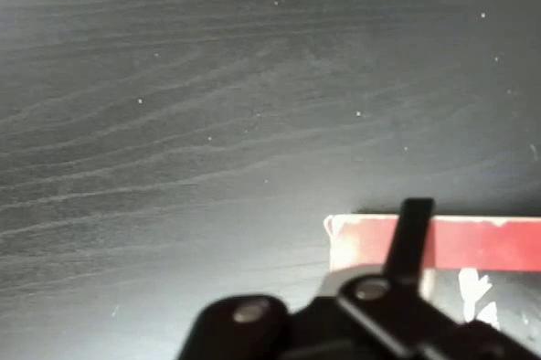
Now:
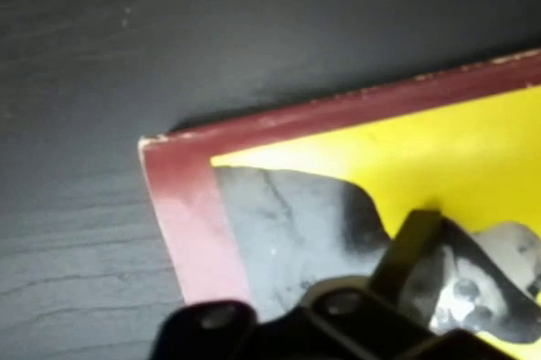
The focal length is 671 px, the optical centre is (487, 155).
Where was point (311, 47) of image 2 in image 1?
hidden
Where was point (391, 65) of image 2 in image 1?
out of view
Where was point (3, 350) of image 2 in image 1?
out of view
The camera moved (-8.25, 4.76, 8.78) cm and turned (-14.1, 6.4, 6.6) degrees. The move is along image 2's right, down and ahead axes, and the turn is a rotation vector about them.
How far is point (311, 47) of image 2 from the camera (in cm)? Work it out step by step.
In image 1: hidden, so can't triangulate
Depth by eye ≈ 16.1 cm
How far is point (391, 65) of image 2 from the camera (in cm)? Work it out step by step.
In image 1: out of view, so can't triangulate
Depth by eye ≈ 16.0 cm
